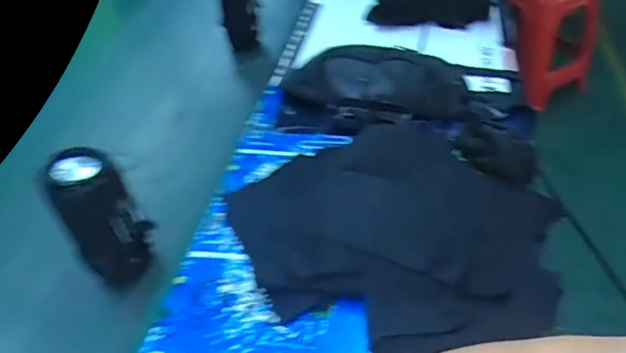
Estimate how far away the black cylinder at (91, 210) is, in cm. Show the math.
Edge pixels: (57, 152), (140, 278)
Real span: about 14.9 cm
Apparent span = sqrt((140 - 57)^2 + (278 - 152)^2) = 151 px
Focal length: about 480 px
Depth = focal length * real span / apparent span = 480 * 14.9 / 151 = 47.4 cm
